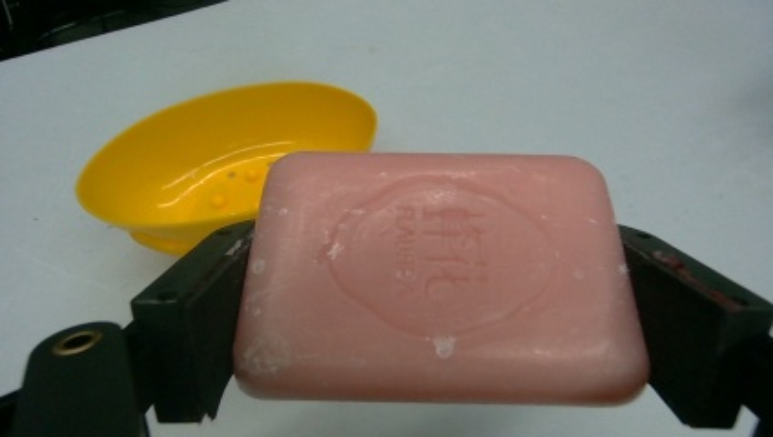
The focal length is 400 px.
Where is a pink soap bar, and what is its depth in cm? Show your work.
Location: (438, 286)
Opposite edges: (246, 274), (627, 281)
Size in pixels = √((627 − 246)² + (281 − 274)²) = 381 px
Physical size ≈ 7.4 cm
Depth = focal length × physical size ÷ size in pixels = 400 × 7.4 ÷ 381 = 7.8 cm
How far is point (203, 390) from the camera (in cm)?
6.6
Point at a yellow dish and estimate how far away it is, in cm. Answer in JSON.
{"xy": [170, 182], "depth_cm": 19.3}
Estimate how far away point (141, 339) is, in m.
0.063
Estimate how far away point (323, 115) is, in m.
0.198
